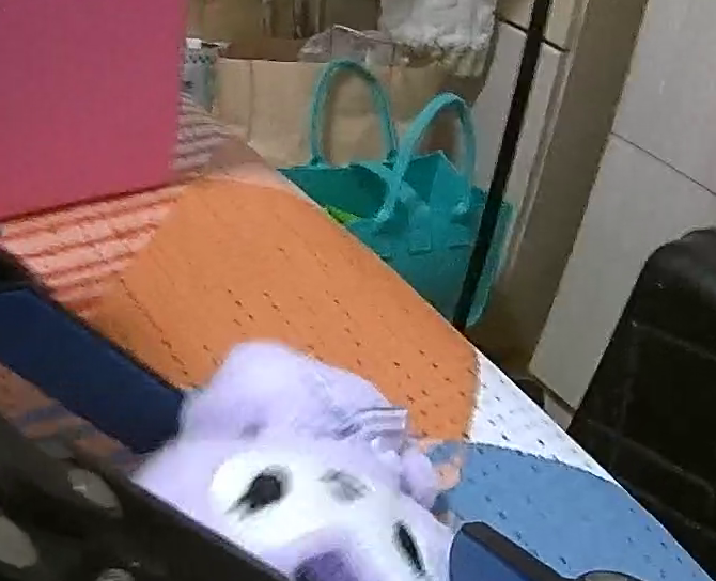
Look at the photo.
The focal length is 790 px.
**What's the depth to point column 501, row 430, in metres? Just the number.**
0.232

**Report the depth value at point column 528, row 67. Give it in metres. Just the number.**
0.747

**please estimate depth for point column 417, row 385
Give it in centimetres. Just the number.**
24.2

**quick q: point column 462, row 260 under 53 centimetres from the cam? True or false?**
False.

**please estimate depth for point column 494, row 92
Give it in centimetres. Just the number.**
122.1

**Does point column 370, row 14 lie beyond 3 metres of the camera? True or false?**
False.

